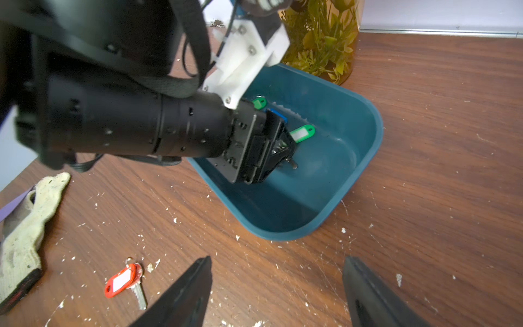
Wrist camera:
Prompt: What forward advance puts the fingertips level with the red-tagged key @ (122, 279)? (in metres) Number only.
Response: 0.081

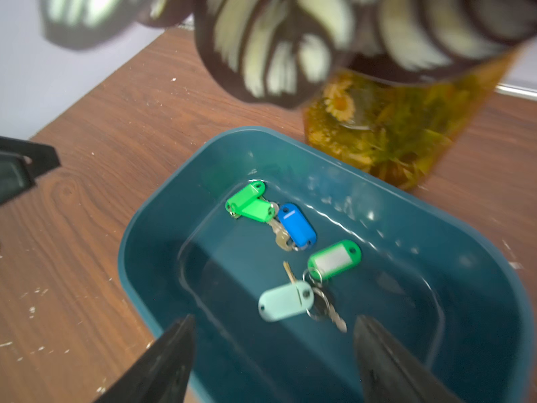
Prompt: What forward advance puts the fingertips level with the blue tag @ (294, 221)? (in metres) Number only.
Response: 0.125

